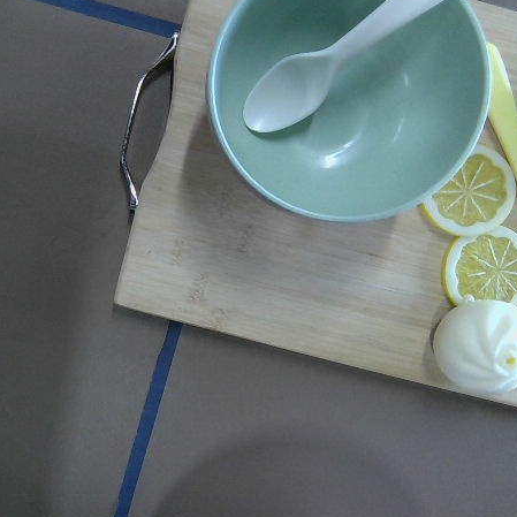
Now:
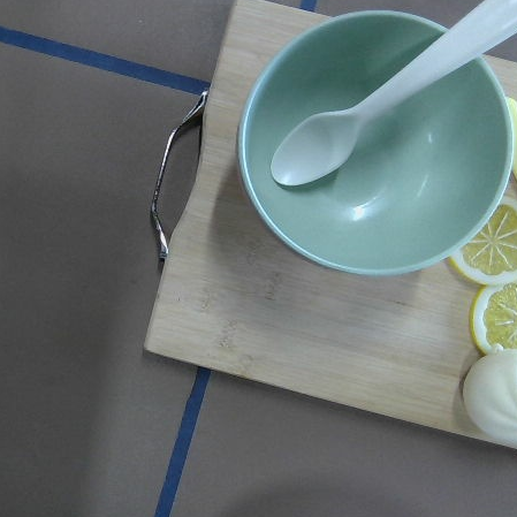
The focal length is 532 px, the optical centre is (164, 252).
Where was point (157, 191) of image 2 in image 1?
[126, 140]
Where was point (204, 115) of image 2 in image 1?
[175, 59]
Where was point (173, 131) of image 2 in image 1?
[143, 76]
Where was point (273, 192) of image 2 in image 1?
[245, 139]
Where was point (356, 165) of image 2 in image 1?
[331, 110]
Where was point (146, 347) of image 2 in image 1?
[116, 301]
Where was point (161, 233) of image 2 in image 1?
[131, 183]
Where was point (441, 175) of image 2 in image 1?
[417, 121]
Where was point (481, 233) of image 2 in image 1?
[456, 182]
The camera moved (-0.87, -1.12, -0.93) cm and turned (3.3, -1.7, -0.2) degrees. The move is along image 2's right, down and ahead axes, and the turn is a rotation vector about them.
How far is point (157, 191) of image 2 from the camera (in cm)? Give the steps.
In image 1: (126, 140)
Lens distortion: small
With the camera's turn undone = (126, 140) rotated by (-3.3, 1.7, 0.2) degrees = (142, 172)
Shift in y = 172 - 191 = -19 px
Pixels from centre = 172 - 252 = -80 px
Depth = (focal length · move down - pixels from centre · move ahead) / shift = (532 · (-1.12) - (-80) · (-0.93)) / (-19) = (-595.84 - 74.4) / (-19) = -670.24 / (-19) = 35.3 cm
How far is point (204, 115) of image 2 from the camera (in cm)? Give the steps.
In image 1: (175, 59)
Lens distortion: small
With the camera's turn undone = (175, 59) rotated by (-3.3, 1.7, 0.2) degrees = (191, 93)
Shift in y = 93 - 115 = -22 px
Pixels from centre = 93 - 252 = -159 px
Depth = (focal length · move down - pixels from centre · move ahead) / shift = (532 · (-1.12) - (-159) · (-0.93)) / (-22) = (-595.84 - 147.87) / (-22) = -743.71 / (-22) = 33.8 cm
